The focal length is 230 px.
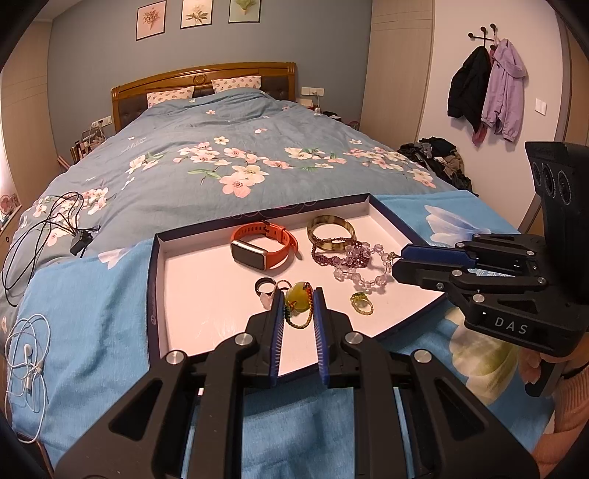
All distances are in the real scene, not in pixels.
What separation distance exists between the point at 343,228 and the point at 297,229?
0.205 feet

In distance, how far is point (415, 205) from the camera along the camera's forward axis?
14.29 inches

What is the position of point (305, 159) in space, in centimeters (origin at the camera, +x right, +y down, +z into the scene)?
(2.8, -27.3, 76.0)

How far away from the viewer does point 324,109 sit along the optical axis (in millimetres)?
2178

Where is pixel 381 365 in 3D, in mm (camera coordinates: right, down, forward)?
(28, 42, 62)

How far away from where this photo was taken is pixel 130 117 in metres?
1.428

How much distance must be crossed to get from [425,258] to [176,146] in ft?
2.604

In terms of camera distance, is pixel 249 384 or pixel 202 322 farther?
pixel 202 322

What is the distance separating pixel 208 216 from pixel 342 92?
2.387 meters

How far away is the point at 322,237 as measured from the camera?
28.4 cm

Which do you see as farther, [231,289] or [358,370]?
[231,289]

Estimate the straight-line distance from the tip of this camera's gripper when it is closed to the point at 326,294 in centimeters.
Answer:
9.4

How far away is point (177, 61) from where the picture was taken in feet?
4.485

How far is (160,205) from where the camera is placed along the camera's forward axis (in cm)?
40.6

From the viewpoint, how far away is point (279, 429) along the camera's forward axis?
0.387 feet

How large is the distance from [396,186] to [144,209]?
65.1cm

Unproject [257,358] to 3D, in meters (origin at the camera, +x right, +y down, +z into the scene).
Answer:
(-0.015, 0.044, 0.073)

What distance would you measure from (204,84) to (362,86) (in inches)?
66.72

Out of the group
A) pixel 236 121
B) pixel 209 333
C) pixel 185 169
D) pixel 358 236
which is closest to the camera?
pixel 209 333

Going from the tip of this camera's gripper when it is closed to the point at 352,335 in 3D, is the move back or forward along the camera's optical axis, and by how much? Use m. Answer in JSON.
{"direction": "back", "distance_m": 0.051}

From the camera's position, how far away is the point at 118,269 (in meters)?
0.205

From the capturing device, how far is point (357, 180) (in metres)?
0.598

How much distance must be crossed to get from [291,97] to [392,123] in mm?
1028

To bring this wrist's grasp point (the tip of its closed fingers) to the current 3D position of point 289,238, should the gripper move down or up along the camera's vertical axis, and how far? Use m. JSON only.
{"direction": "up", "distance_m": 0.034}

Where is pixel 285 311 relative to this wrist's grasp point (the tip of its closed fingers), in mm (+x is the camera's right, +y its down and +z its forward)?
(-6, 5, -13)

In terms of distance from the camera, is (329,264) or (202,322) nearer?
(202,322)

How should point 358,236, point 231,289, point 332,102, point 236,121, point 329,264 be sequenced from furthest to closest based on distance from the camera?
point 332,102, point 236,121, point 358,236, point 329,264, point 231,289
